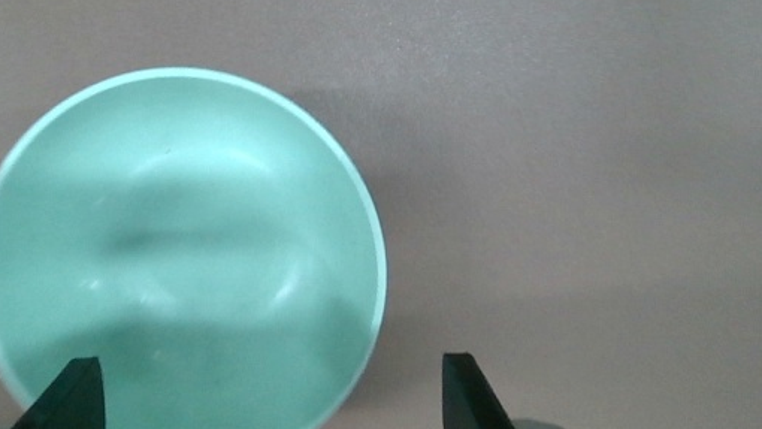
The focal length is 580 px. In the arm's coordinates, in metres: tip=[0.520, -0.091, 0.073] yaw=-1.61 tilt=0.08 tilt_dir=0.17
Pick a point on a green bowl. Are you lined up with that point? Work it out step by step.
Green bowl: at (180, 268)
Going straight down, the gripper lands at: (285, 303)
Error right in the image ≈ -0.041 m
Error up in the image ≈ 0.013 m
Image right, in the arm's axes = (cos(yaw), sin(yaw)) = (cos(-1.61), sin(-1.61)) = (-0.039, -0.999)
Image up, in the arm's axes = (-sin(yaw), cos(yaw)) = (0.999, -0.039)
Move = error right × image right + error up × image up = -0.041 × (-0.039, -0.999) + 0.013 × (0.999, -0.039) = (0.015, 0.040) m
New position = tip + move = (0.520, -0.091) + (0.015, 0.040) = (0.535, -0.051) m
Length of the move = √(0.015² + 0.040²) = 0.043 m
Lined up (within 0.02 m)? 0.043 ≥ 0.02, so no
